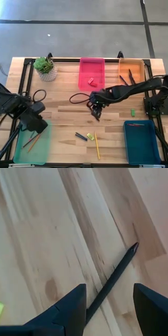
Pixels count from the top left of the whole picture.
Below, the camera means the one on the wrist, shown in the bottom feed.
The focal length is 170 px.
Determine the axial distance between the fingertips and the black pen at (114,278). Use inches. Tell me briefly. Answer: Something like 4 inches.
Check whether the black pen at (114,278) lies right of the TCP. True or false? Answer: True
